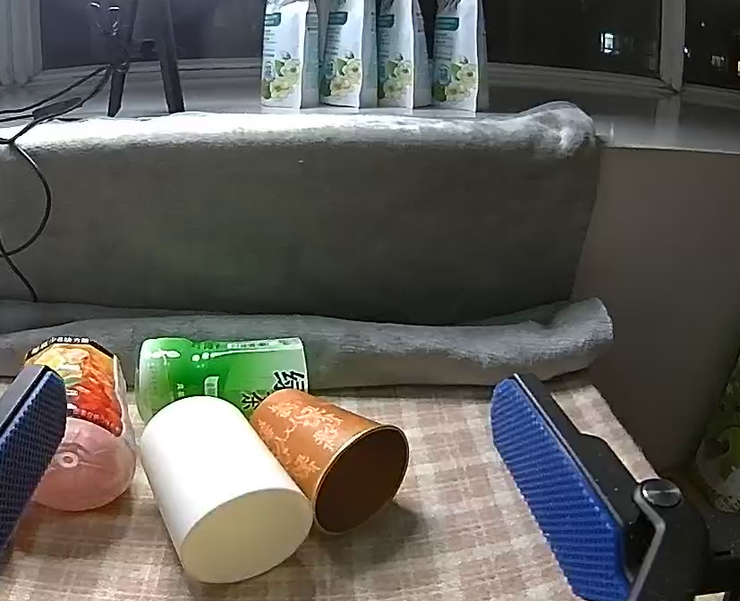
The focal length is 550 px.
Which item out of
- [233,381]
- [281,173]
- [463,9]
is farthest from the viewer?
[463,9]

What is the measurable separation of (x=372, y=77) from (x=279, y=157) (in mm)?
214

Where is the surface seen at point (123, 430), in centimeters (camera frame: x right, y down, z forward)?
(-13.8, 7.9, 29.1)

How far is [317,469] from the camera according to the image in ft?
0.93

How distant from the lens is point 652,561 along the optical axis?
0.215ft

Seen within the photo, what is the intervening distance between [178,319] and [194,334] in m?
0.02

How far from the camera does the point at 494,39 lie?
3.696 feet

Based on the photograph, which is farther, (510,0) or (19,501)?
(510,0)

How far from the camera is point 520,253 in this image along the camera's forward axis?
0.46m

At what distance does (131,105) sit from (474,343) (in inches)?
15.36

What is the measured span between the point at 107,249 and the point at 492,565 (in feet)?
1.19

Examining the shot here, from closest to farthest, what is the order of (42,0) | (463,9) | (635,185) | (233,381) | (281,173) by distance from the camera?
(233,381) < (281,173) < (635,185) < (463,9) < (42,0)

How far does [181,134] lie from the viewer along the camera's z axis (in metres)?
0.38

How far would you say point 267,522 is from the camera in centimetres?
25.9

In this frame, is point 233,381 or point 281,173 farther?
point 281,173

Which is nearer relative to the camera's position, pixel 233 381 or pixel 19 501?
pixel 19 501

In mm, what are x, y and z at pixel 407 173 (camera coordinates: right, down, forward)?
(30, -96, 414)

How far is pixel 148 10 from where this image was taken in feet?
1.33

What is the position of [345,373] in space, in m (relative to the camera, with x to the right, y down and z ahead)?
(-0.017, 0.055, 0.415)

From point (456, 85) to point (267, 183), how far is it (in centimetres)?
27.2

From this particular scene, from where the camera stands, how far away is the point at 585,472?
86 millimetres

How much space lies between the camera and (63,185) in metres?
0.38

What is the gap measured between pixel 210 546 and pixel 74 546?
0.327ft
